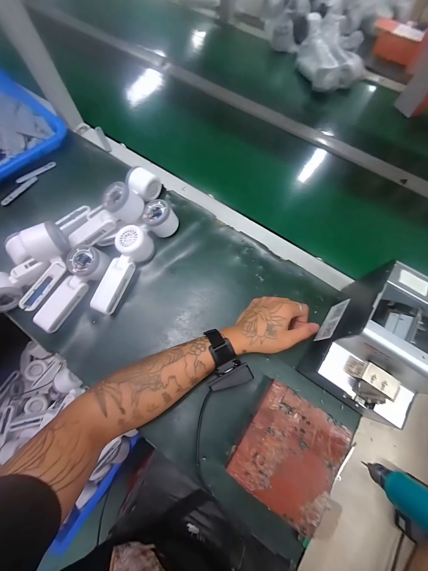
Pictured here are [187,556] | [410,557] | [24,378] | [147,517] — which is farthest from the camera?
[24,378]

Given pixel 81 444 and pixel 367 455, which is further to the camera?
pixel 367 455

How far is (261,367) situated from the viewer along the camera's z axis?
15.26 inches

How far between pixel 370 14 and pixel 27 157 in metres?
1.10

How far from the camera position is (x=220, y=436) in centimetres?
35.7

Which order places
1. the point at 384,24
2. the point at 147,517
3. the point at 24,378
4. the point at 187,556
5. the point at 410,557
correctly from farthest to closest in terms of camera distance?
the point at 384,24
the point at 24,378
the point at 147,517
the point at 187,556
the point at 410,557

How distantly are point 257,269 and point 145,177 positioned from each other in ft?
0.97

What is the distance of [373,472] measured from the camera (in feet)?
0.90

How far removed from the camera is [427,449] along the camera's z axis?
0.35 meters

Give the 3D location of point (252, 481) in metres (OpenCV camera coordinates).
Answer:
(0.052, 0.265, 0.304)

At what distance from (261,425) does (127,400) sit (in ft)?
0.64

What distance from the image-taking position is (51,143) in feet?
1.70

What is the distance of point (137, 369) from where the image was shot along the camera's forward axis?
33.2 centimetres

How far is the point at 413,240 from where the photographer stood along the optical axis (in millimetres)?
859

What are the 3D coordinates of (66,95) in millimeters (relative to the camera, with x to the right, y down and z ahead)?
(-338, -432, 514)

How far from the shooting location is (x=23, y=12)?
1.365 ft

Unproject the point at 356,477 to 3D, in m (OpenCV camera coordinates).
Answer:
(0.209, 0.282, 0.331)

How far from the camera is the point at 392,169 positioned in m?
0.53

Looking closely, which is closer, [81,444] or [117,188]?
[81,444]

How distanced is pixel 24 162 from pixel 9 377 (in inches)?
22.81

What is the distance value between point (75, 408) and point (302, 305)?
35.8 cm

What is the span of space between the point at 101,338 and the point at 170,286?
0.16 meters
